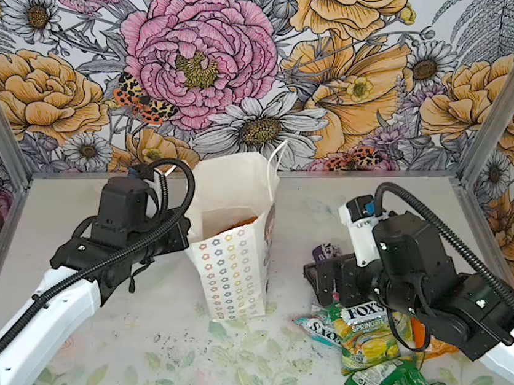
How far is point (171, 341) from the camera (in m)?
0.941
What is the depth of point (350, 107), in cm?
112.2
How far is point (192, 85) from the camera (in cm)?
107.2
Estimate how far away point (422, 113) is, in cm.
113.2
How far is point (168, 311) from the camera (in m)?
0.987
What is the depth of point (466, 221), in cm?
116.3
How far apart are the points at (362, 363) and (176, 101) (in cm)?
70.1
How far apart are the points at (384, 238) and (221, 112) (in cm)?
68.1
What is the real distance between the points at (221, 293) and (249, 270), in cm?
7.0
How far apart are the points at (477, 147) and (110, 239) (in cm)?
98.9
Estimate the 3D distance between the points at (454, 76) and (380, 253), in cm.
70.8
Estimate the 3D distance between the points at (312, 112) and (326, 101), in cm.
4.2
